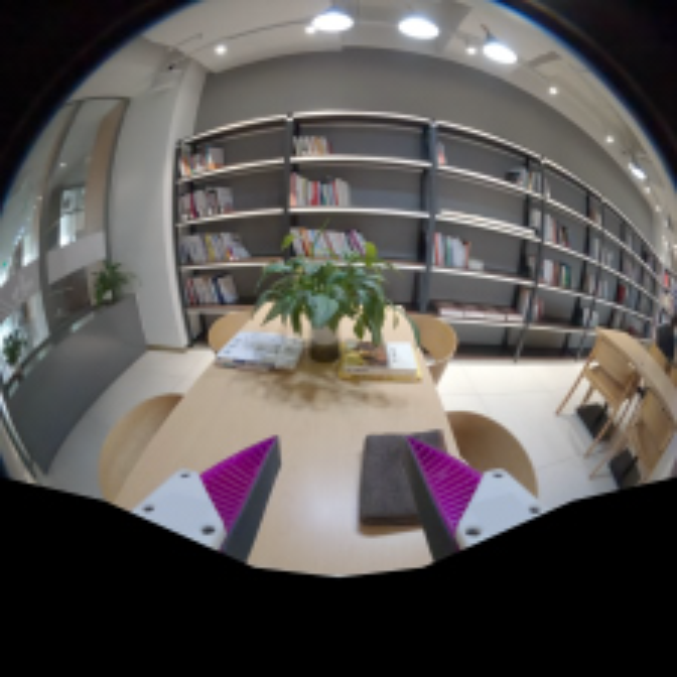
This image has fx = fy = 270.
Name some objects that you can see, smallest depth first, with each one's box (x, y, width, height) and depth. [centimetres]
dark gray folded cloth: [360, 429, 87, 97]; 36.6 cm
wooden chair: [447, 411, 91, 85]; 58.3 cm
green potted plant: [254, 242, 163, 121]; 59.4 cm
book: [338, 338, 82, 43]; 73.8 cm
book: [215, 332, 90, 40]; 78.3 cm
wooden chair: [209, 311, 42, 43]; 105.0 cm
wooden chair: [408, 314, 51, 70]; 113.7 cm
black metal bookshelf: [172, 112, 490, 248]; 164.1 cm

